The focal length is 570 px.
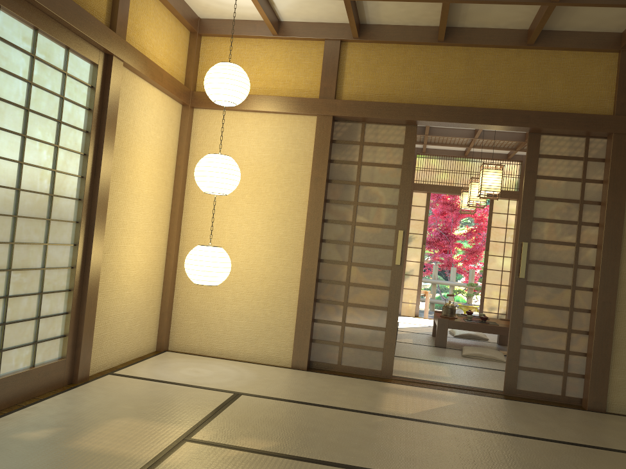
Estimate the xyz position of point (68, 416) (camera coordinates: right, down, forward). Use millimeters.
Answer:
(-1353, 1005, 3140)

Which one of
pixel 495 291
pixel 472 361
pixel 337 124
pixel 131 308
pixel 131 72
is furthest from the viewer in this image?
pixel 495 291

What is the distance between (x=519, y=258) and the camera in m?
4.83

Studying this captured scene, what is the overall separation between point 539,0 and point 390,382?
314 centimetres

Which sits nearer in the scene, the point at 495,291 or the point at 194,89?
the point at 194,89

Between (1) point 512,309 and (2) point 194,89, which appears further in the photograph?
(2) point 194,89

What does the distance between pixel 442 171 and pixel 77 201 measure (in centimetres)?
750

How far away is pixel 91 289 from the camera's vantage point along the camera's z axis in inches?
152

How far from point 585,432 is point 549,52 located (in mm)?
2979

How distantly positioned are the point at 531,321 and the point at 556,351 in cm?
31

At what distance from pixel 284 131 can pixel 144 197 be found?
4.47 feet

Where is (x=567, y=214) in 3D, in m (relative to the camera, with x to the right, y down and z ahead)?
(2.14, -0.17, 4.79)

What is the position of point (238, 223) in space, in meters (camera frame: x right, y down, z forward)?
(-0.67, -0.10, 5.12)

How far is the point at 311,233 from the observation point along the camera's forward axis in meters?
4.96

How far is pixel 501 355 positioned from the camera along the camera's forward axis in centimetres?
642

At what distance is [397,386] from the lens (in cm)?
465

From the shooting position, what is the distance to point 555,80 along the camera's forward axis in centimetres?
472

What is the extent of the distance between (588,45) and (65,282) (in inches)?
171

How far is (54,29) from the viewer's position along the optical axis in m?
3.28

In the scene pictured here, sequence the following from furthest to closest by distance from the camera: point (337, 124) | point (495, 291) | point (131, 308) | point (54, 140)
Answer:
point (495, 291) > point (337, 124) > point (131, 308) > point (54, 140)

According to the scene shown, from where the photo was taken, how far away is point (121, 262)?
14.2 ft

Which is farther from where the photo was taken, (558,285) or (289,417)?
(558,285)

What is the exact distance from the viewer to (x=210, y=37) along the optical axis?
523 centimetres
